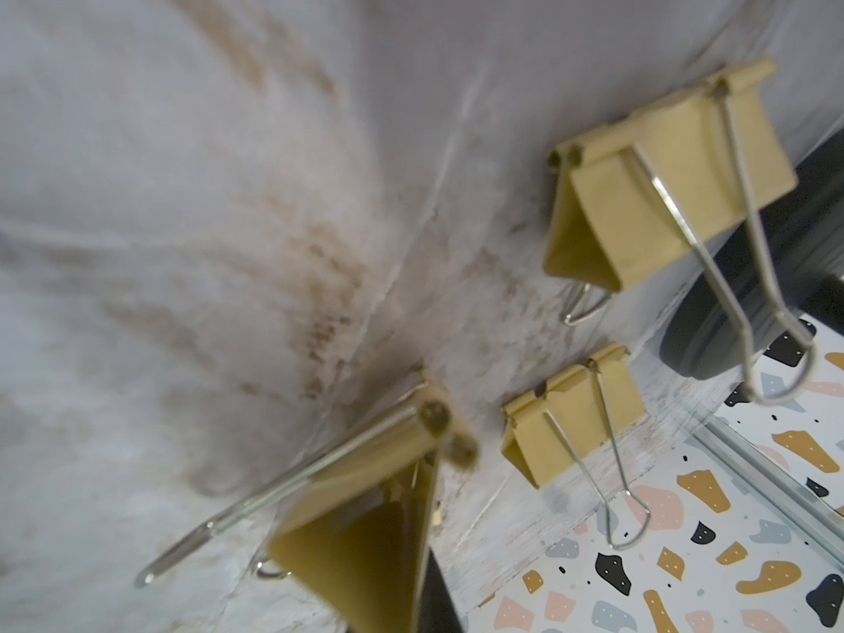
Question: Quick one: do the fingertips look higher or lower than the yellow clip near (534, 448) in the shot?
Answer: The fingertips are lower in the shot.

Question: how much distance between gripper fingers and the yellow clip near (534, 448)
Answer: 6 centimetres, roughly.

